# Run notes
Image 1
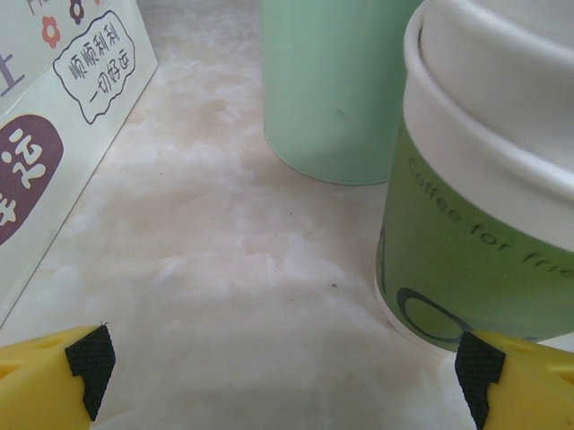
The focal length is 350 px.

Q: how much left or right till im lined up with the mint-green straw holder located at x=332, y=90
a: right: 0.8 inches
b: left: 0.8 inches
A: a
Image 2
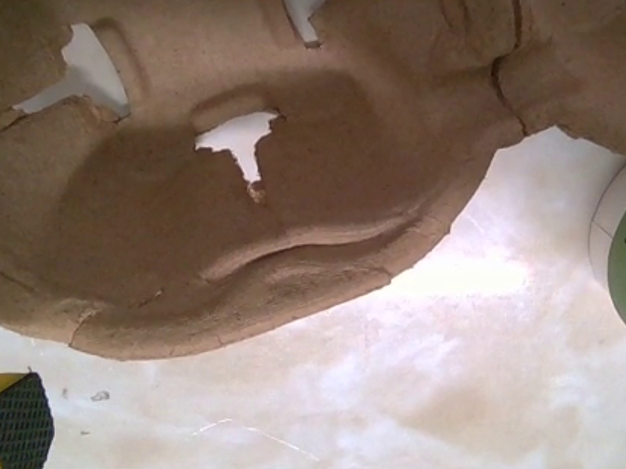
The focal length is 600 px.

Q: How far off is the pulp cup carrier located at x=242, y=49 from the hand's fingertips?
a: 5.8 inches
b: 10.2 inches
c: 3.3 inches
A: c
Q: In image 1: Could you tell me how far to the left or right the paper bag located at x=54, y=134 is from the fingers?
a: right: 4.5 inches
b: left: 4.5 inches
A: b
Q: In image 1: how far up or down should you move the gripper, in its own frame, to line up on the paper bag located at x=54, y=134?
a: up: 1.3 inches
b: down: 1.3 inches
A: a
